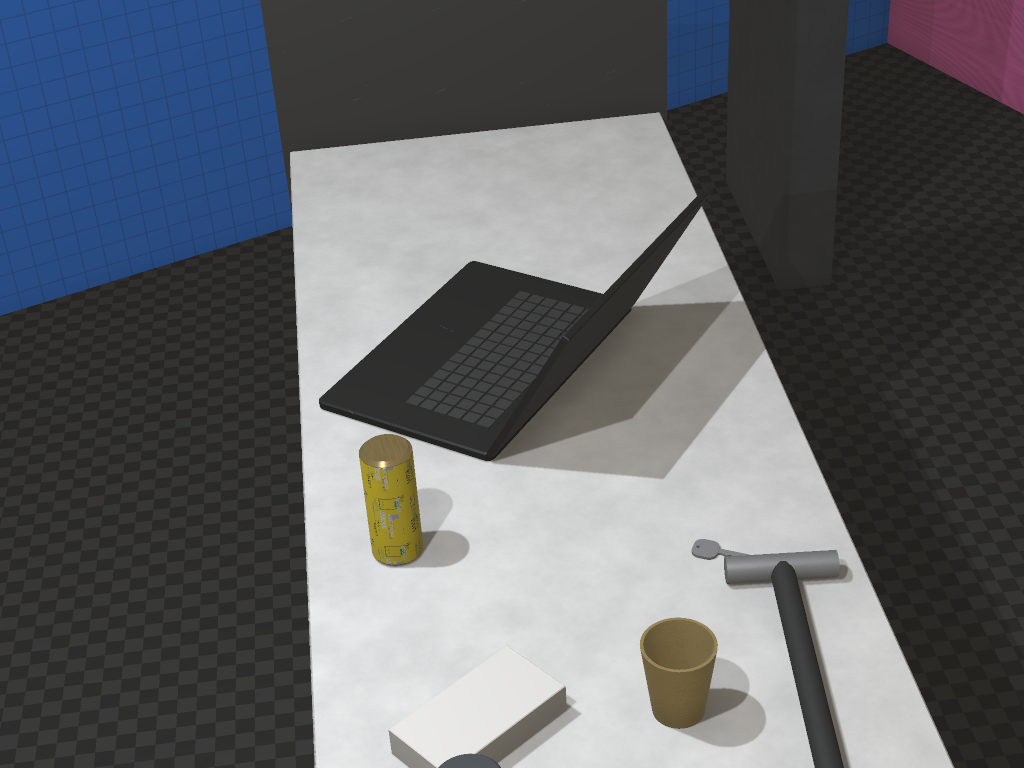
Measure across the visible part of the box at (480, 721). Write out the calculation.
Actual size ≈ 8.3 cm
Edge pixels: (453, 683), (505, 756)
Size in pixels = √((505 − 453)² + (756 − 683)²) = 90 px
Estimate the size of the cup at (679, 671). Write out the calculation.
Actual size ≈ 9.8 cm
Edge pixels: (679, 618), (679, 728)
Size in pixels = 728 − 618 = 110 px
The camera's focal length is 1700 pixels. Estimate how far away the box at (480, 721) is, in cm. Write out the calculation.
Depth = focal length × actual size / size in pixels = 1700 × 8.3 / 90 = 156.8 cm
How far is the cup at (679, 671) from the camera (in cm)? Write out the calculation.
Depth = focal length × actual size / size in pixels = 1700 × 9.8 / 110 = 151.5 cm
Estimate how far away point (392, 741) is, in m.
1.51
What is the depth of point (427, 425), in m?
1.90
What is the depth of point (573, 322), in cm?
205.7
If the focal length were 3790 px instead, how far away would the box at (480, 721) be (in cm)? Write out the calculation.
Depth = focal length × actual size / size in pixels = 3790 × 8.3 / 90 = 349.5 cm
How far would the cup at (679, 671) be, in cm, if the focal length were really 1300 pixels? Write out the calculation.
Depth = focal length × actual size / size in pixels = 1300 × 9.8 / 110 = 115.8 cm
